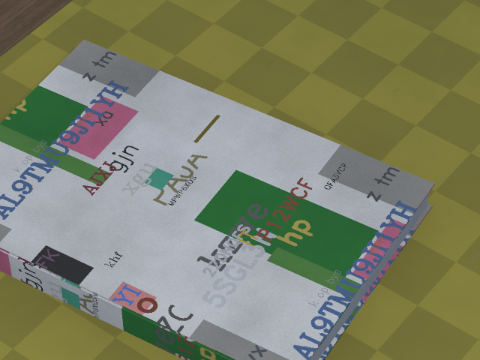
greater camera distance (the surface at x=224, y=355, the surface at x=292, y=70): surface at x=292, y=70
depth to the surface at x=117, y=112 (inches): 32.6
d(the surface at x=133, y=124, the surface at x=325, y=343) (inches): 6.3
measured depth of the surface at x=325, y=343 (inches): 29.1
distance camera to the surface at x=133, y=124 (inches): 32.4
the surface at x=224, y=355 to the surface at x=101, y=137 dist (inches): 5.9
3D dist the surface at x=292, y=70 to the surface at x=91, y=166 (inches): 5.3
